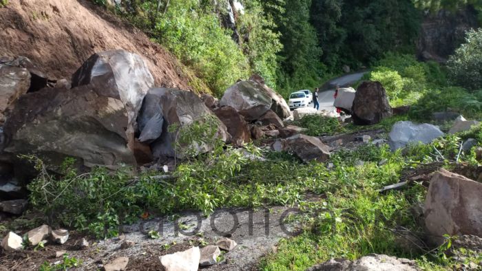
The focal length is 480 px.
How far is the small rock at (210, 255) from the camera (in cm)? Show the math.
Endpoints: (209, 245), (209, 265)
True size ≈ 21.6 cm
Apparent size = 265 - 245 = 20 px
Depth = focal length × true size / apparent size = 480 × 21.6 / 20 = 518.4 cm
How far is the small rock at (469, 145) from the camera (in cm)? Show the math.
Endpoints: (462, 151), (476, 139)
True size ≈ 30.7 cm
Apparent size = √((476 - 462)² + (151 - 139)²) = 18 px
Depth = focal length × true size / apparent size = 480 × 30.7 / 18 = 818.7 cm
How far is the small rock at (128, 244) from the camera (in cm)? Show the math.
Endpoints: (120, 246), (135, 242)
True size ≈ 17.5 cm
Apparent size = √((135 - 120)² + (246 - 242)²) = 16 px
Depth = focal length × true size / apparent size = 480 × 17.5 / 16 = 525.0 cm
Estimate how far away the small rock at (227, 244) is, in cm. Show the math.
Endpoints: (217, 240), (234, 247)
True size ≈ 20.7 cm
Apparent size = √((234 - 217)² + (247 - 240)²) = 18 px
Depth = focal length × true size / apparent size = 480 × 20.7 / 18 = 552.0 cm
